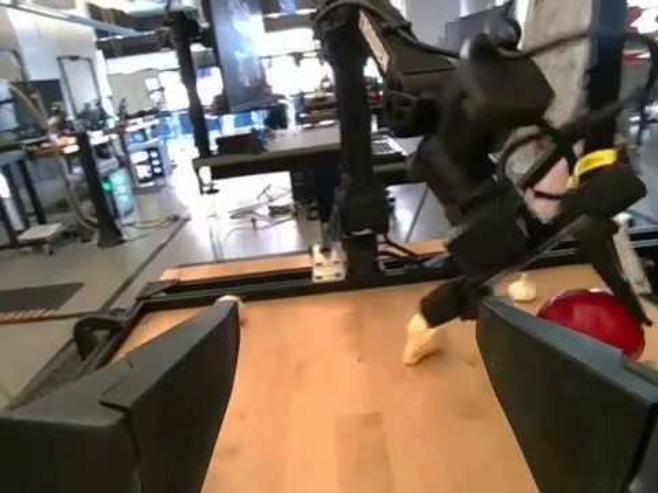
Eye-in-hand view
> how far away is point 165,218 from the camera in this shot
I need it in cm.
about 442.8 cm
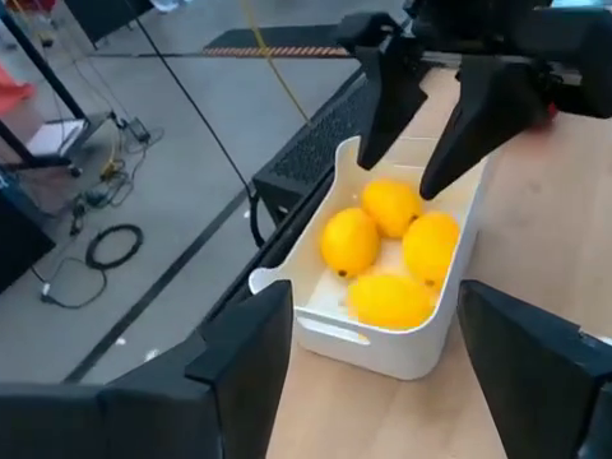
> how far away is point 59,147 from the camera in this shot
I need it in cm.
about 258.3 cm
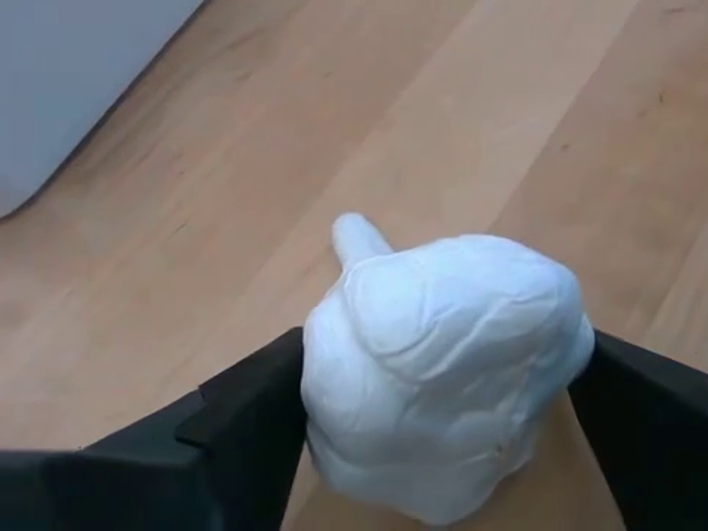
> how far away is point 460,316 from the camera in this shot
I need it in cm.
about 7.6 cm
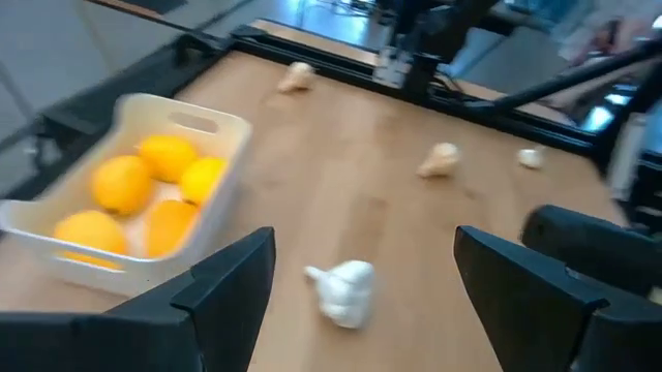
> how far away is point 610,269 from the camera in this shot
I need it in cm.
about 14.7 cm
